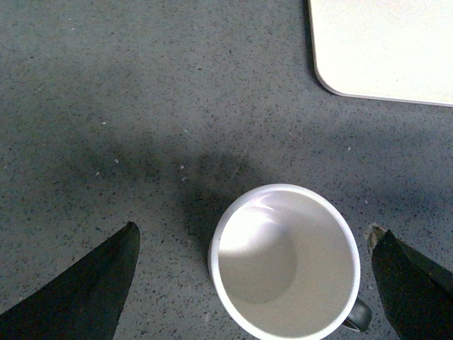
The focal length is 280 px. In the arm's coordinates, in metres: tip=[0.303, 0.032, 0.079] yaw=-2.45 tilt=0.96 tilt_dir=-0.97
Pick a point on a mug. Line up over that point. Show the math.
Mug: at (284, 261)
Where the gripper would land: (210, 273)
Offset right in the picture ≈ 0.064 m
Offset up in the picture ≈ 0.012 m
Picture right, in the arm's axes = (cos(yaw), sin(yaw)) = (cos(-2.45), sin(-2.45)) = (-0.770, -0.638)
Picture up, in the arm's axes = (-sin(yaw), cos(yaw)) = (0.638, -0.770)
Move = offset right × picture right + offset up × picture up = 0.064 × (-0.770, -0.638) + 0.012 × (0.638, -0.770) = (-0.042, -0.050) m
Target = tip + move = (0.303, 0.032) + (-0.042, -0.050) = (0.261, -0.018) m
Length of the move = √((-0.042)² + (-0.050)²) = 0.065 m
Already lined up (within 0.02 m)? 0.065 ≥ 0.02, so no
